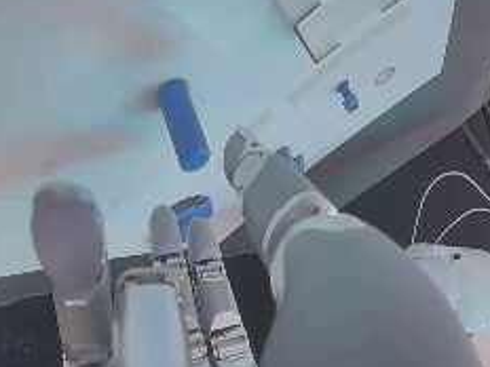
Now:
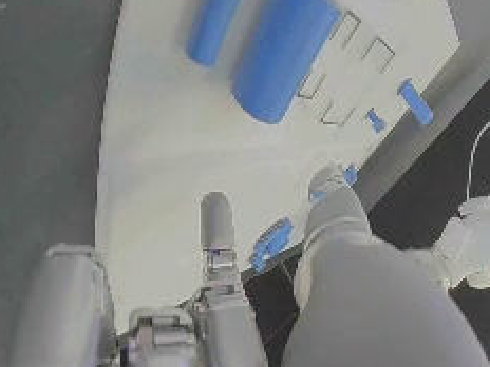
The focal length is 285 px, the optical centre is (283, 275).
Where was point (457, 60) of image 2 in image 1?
[429, 94]
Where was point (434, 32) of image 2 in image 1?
[431, 32]
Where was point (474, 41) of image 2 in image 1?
[451, 79]
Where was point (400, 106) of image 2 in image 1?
[373, 103]
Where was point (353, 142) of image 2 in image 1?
[311, 125]
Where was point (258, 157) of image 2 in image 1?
[199, 58]
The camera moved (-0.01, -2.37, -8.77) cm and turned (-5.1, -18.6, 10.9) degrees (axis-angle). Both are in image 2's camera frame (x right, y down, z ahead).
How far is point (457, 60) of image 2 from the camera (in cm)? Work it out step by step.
In image 1: (429, 94)
Lens distortion: too large to triangulate
Estimated depth ≈ 32.7 cm
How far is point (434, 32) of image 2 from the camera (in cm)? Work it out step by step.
In image 1: (431, 32)
Lens distortion: too large to triangulate
Estimated depth ≈ 22.7 cm
